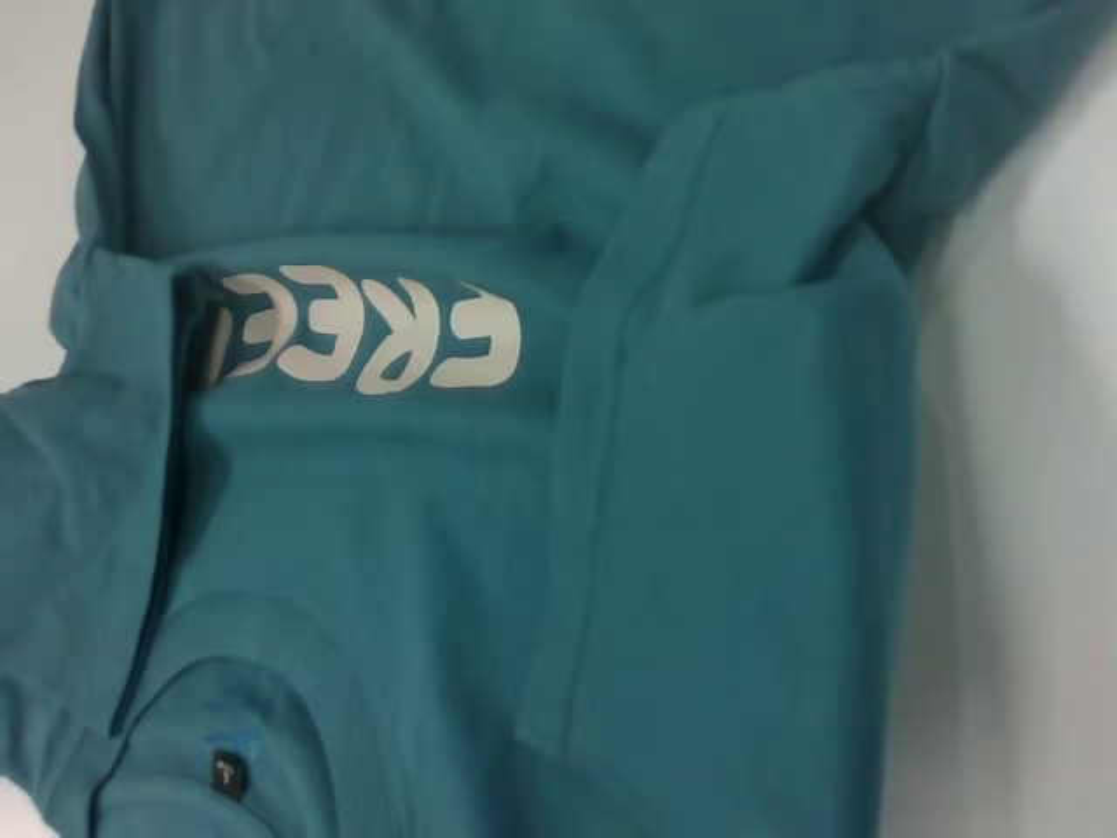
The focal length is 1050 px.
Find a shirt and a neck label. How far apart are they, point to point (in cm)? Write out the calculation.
Shirt: at (419, 157), depth ~ 39.2 cm
Neck label: at (224, 769), depth ~ 37.7 cm
Gap across the image ~ 23.0 cm
Depth gap = 39.2 - 37.7 = 1.5 cm
Distance = sqrt(gap across the image**2 + depth gap**2) = sqrt(23.0**2 + 1.5**2) = 23.0 cm
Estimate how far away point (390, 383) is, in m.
0.37
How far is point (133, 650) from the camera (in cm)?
41.2
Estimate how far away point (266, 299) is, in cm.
42.6
